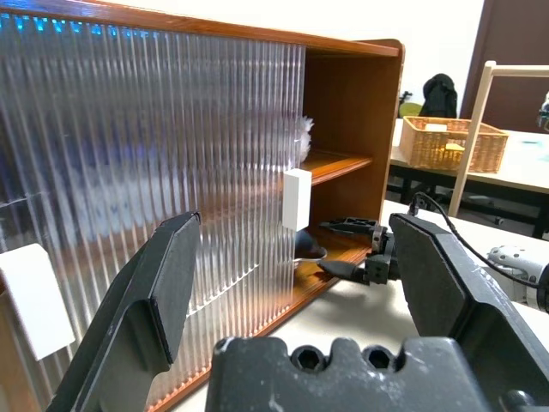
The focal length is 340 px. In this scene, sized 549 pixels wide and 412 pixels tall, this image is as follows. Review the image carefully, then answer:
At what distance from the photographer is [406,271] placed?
0.099 meters

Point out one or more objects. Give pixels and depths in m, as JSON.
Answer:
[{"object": "wicker basket", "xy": [446, 142], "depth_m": 0.969}]

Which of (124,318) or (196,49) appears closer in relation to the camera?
(124,318)

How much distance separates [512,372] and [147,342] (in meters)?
0.073

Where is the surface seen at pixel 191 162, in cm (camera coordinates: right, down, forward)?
(-6.1, -3.4, 25.1)

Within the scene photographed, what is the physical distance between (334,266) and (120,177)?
0.320 metres

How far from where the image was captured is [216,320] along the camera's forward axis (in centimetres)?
30.8

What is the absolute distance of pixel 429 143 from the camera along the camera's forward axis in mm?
992

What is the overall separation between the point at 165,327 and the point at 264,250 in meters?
0.264

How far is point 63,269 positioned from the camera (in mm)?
194

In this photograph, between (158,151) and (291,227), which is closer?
(158,151)

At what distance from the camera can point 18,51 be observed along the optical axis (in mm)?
155

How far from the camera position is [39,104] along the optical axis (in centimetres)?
16.6

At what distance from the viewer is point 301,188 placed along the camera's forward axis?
32.8cm

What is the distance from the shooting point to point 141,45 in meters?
0.198

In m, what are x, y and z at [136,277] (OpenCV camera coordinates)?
(-0.029, 0.015, 0.072)

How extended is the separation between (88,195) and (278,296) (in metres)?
0.238

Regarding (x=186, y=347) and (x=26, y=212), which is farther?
(x=186, y=347)
